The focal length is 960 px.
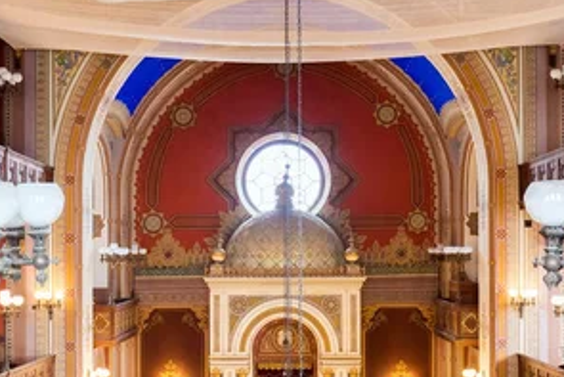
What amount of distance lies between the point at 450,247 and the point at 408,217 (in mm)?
2292

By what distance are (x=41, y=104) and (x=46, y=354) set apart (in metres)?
4.92

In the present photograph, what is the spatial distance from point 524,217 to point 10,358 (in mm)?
10450

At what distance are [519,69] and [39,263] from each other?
1500 centimetres

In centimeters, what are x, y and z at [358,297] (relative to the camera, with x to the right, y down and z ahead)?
(185, 263, 2309)

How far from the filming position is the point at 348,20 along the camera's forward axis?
12.5 meters

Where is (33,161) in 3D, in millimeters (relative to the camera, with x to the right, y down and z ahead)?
(-4677, -500, 18031)

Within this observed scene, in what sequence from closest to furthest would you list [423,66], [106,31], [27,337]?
[106,31] → [27,337] → [423,66]

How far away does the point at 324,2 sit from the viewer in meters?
12.0

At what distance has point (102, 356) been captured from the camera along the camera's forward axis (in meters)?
22.8

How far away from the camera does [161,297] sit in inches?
957

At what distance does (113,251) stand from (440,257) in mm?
8238

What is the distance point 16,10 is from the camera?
11.5 m

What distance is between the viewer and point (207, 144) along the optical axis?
24954 millimetres

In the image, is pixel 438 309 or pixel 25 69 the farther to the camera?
pixel 438 309

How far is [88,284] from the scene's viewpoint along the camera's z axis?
19516mm

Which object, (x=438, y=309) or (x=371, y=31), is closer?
(x=371, y=31)

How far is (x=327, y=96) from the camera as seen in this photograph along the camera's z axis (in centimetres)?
2499

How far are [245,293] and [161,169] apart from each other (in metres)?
4.24

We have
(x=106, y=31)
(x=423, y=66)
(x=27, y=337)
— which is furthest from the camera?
(x=423, y=66)

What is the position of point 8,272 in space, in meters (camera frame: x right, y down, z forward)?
(-1.44, 0.44, 4.99)

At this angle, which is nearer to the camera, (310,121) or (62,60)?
(62,60)

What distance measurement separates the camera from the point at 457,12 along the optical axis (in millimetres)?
11678
